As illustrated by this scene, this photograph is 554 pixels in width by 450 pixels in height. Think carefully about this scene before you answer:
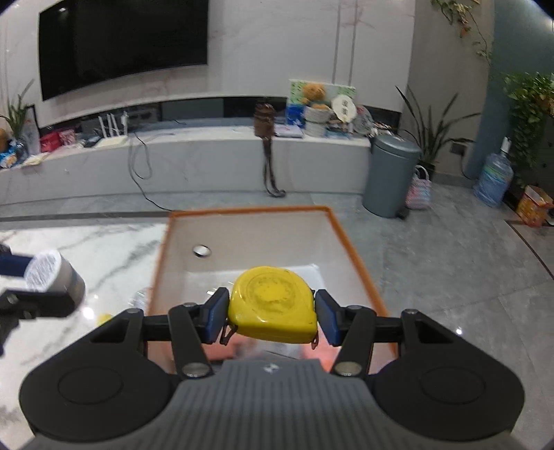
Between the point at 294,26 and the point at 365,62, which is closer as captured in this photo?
the point at 294,26

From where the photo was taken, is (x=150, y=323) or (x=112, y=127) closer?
(x=150, y=323)

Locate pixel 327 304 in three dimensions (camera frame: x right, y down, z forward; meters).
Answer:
(0.025, 0.034, 0.116)

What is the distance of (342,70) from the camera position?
4.147 ft

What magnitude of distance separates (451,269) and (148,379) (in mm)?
1289

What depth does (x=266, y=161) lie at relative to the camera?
1.33 metres

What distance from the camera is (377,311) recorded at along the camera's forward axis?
22.7cm

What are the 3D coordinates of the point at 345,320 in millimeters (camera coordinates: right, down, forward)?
(29, 36, 99)

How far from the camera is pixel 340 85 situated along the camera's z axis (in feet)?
4.34

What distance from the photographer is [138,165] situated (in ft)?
4.22

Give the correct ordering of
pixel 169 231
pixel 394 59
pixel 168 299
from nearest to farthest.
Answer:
pixel 168 299 < pixel 169 231 < pixel 394 59

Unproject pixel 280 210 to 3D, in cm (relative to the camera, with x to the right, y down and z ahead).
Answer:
(0.9, -3.0, 34.8)

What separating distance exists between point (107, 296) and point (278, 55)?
4.673ft

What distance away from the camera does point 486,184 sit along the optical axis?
1.54 meters

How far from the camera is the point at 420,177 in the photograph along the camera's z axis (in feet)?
4.43

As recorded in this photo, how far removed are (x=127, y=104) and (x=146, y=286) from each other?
1.47 m

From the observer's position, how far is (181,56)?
3.542 feet

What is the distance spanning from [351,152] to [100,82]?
5.059 ft

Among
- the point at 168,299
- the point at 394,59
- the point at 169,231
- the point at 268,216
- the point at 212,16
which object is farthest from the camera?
the point at 394,59

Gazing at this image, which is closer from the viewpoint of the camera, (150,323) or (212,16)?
(150,323)

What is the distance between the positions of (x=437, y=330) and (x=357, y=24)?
165.1cm

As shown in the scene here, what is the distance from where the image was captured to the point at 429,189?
1340mm

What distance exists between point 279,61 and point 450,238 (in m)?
1.37
